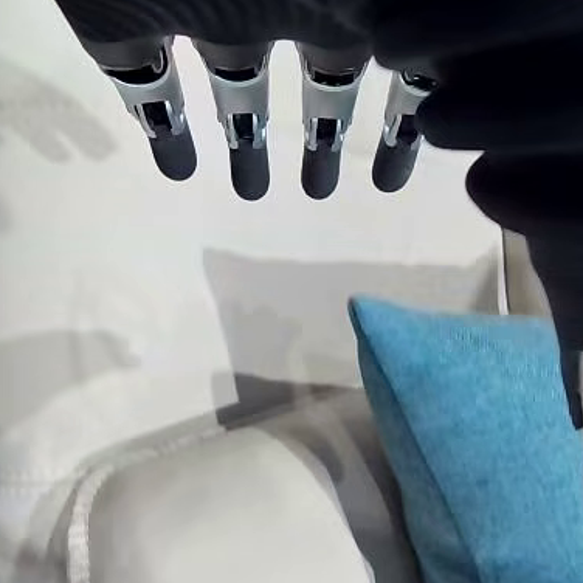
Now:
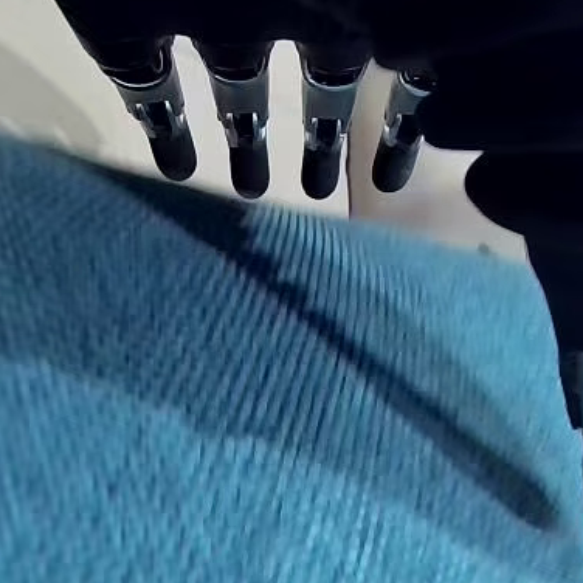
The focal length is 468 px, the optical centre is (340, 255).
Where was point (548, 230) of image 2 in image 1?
on the gripper
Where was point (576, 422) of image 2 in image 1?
on the gripper
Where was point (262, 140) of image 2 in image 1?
on the gripper
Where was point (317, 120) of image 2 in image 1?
on the gripper
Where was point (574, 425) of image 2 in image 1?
on the gripper
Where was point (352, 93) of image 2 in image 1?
on the gripper
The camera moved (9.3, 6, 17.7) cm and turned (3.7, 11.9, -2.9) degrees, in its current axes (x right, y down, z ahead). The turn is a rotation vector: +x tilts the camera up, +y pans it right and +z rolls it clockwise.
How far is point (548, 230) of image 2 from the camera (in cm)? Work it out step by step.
In image 1: it moves with the camera, so can't triangulate
Estimated depth ≈ 6.5 cm
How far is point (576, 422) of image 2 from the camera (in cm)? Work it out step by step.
In image 1: it moves with the camera, so can't triangulate
Estimated depth ≈ 9.5 cm
